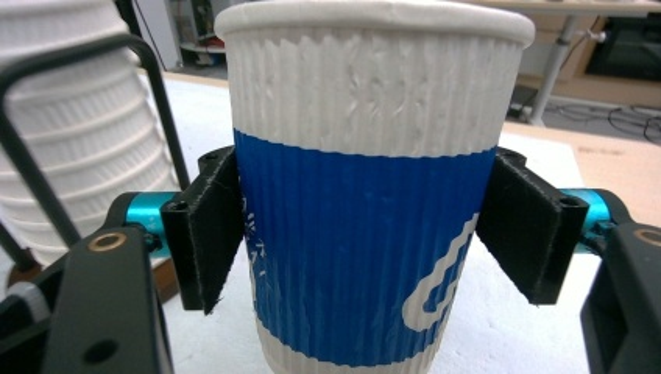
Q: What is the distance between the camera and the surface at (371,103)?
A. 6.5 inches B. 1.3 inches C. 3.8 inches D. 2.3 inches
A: D
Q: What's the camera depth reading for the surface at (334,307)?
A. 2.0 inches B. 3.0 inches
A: B
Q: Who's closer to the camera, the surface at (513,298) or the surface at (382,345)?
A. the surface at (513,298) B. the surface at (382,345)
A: B
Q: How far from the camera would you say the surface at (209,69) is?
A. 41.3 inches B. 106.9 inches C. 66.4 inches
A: B
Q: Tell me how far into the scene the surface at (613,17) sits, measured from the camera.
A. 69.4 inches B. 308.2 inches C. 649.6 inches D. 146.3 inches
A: A
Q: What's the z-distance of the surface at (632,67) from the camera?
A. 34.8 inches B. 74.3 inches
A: B
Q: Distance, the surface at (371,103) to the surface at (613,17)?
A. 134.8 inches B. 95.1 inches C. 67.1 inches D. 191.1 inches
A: B
